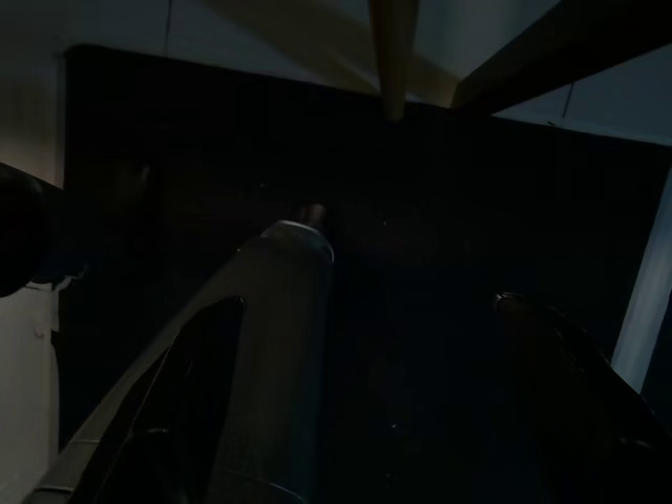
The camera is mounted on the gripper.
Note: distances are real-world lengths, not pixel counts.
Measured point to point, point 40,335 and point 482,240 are 26 inches apart.
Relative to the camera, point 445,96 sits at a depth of 22 inches.
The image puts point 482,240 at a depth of 24 inches.
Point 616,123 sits 23 inches from the camera.
